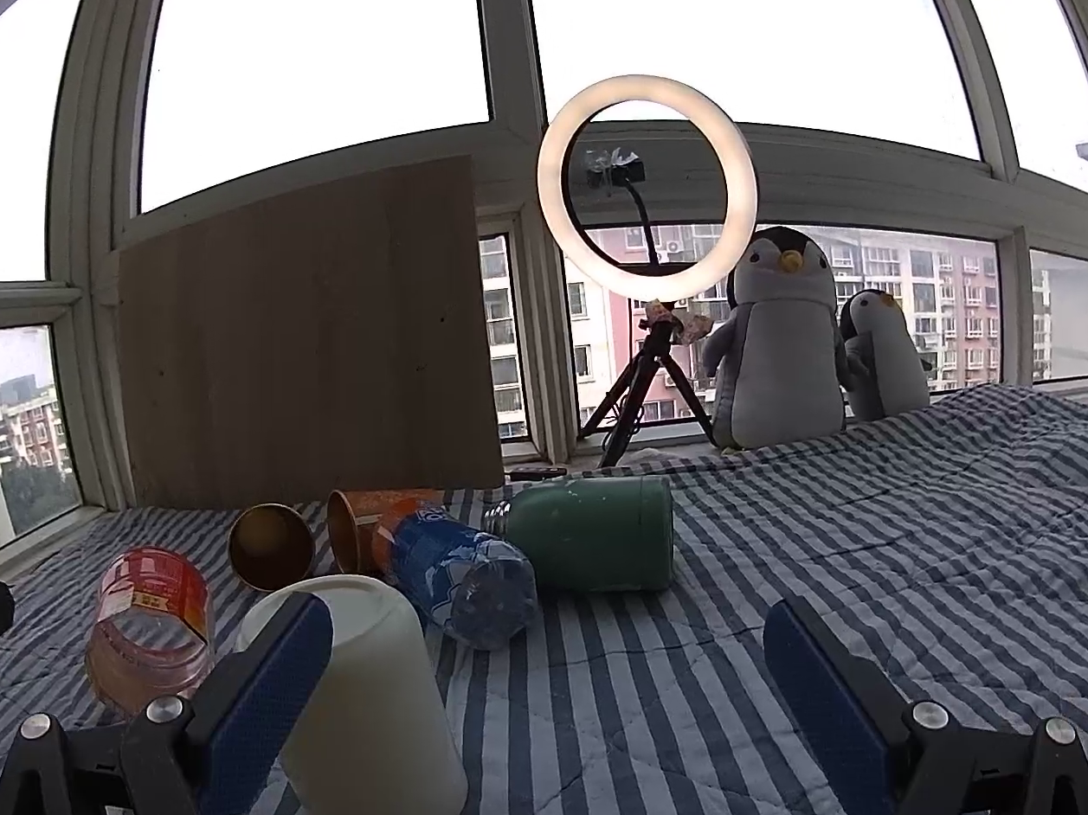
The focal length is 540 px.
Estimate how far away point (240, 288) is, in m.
0.592
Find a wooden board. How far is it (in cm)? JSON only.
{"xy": [305, 347], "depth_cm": 60.3}
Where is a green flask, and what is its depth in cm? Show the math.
Location: (588, 534)
Edge pixels: (576, 477), (580, 592)
Apparent span = sqrt((580 - 576)^2 + (592 - 477)^2) = 115 px
Real span ≈ 7.5 cm
Distance = focal length * real span / apparent span = 540 * 7.5 / 115 = 35.2 cm
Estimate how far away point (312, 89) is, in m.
0.601
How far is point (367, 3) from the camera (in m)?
0.569
